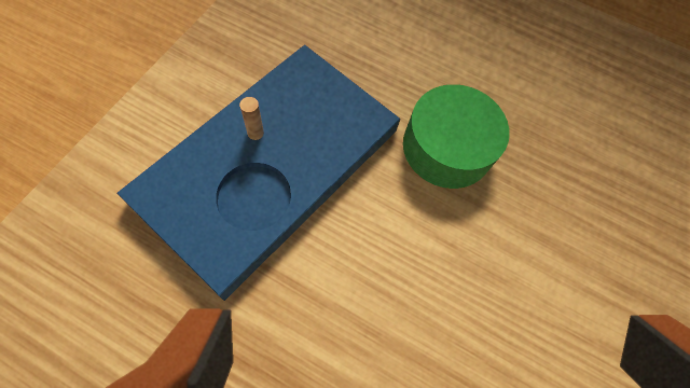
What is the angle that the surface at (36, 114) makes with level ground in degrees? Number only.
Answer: 0
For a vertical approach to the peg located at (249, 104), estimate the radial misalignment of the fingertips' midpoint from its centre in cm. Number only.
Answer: 13.3
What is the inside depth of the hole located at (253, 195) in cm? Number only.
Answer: 0.5
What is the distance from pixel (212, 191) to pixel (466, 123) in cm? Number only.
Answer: 14.1
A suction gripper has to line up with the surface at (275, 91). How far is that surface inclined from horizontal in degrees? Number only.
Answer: 0
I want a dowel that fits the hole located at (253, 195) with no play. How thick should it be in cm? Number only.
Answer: 3.9
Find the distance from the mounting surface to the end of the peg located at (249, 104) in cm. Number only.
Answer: 2.7
